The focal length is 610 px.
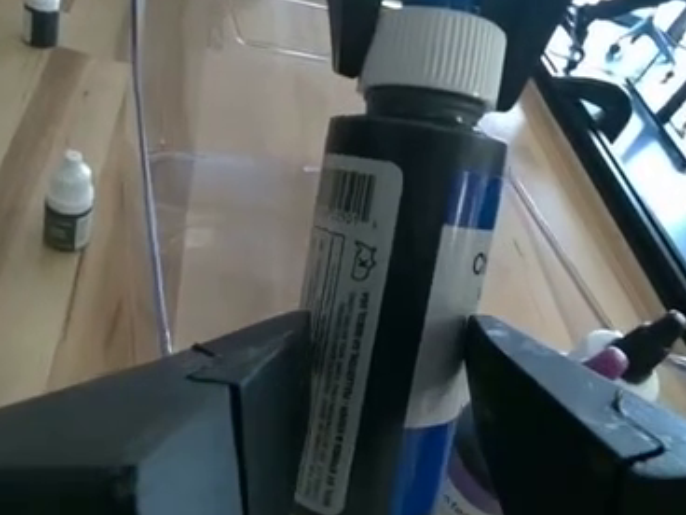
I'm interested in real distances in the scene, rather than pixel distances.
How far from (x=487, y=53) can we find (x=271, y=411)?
0.072 metres

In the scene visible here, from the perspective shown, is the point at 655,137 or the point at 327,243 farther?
the point at 655,137

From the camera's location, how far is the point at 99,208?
0.941 feet

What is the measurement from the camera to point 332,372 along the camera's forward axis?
0.107m

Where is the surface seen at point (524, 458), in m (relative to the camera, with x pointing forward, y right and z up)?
(0.082, 0.024, -0.027)

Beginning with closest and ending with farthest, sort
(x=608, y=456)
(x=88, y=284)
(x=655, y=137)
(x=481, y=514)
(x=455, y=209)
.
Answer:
(x=608, y=456), (x=455, y=209), (x=481, y=514), (x=88, y=284), (x=655, y=137)

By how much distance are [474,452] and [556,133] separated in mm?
413

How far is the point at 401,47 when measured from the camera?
10.5 centimetres

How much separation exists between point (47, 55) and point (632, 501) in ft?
1.243

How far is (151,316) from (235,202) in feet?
0.293

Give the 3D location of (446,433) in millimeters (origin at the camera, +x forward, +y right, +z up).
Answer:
(112, 19, -32)

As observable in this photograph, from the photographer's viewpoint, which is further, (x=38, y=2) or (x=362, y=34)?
(x=38, y=2)

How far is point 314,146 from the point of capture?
15.20 inches

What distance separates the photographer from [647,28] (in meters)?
3.513

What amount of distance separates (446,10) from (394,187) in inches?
1.29

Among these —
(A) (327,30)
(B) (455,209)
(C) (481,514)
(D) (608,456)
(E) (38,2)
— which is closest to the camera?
(D) (608,456)

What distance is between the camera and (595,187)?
48.8 cm

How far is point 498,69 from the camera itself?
11.1cm

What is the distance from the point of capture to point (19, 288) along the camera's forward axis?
9.60 inches

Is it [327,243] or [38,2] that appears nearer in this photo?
[327,243]

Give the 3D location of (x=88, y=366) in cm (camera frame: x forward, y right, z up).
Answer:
(23.3, -9.8, -4.2)

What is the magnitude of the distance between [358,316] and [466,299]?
0.020 metres

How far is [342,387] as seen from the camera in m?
0.107
